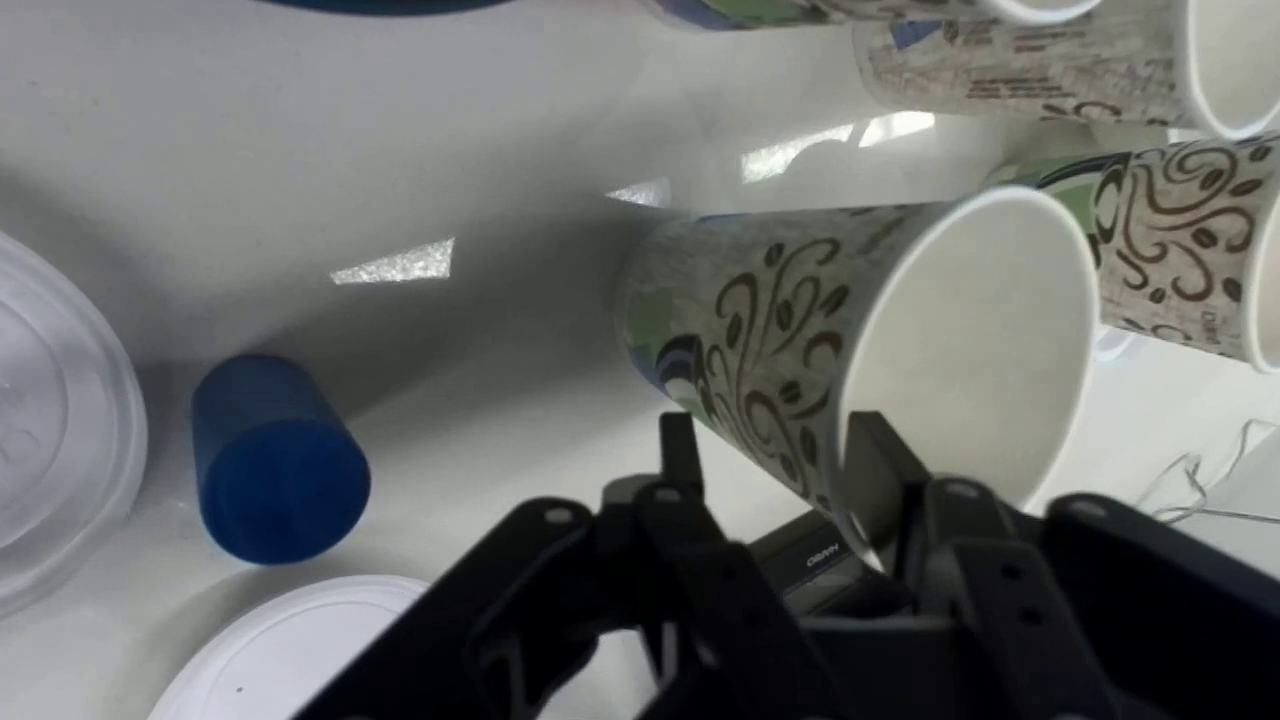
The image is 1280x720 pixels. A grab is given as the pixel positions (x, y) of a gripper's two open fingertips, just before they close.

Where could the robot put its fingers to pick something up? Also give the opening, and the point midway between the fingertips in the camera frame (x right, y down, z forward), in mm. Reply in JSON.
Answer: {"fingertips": [[133, 489], [388, 404]], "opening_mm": 52, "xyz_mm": [-83, 18, 162]}

